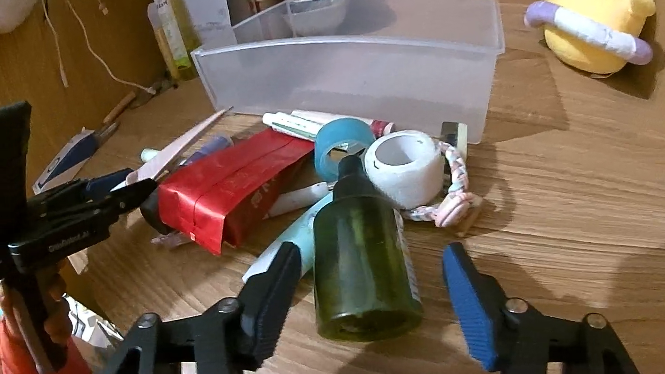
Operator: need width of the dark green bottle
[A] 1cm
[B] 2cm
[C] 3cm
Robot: C
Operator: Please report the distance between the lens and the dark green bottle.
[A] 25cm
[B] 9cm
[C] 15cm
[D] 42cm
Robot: B
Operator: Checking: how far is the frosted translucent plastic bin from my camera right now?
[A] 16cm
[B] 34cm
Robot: A
